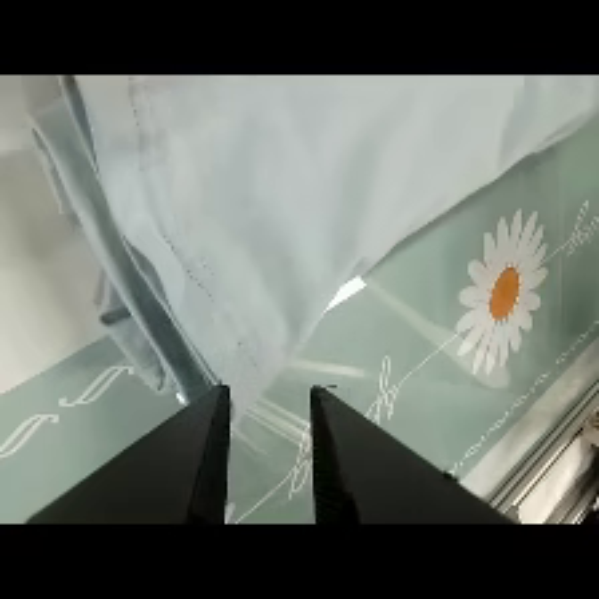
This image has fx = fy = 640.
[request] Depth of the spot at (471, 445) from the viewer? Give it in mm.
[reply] Approx. 485 mm
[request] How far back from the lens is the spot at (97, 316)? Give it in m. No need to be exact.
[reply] Approx. 0.25 m
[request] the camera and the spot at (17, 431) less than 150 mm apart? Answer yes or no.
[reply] No
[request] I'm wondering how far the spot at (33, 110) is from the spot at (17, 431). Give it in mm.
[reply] Approx. 114 mm
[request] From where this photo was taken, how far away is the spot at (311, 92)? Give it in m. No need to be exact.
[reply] Approx. 0.28 m
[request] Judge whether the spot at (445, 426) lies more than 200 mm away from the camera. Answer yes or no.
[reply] Yes
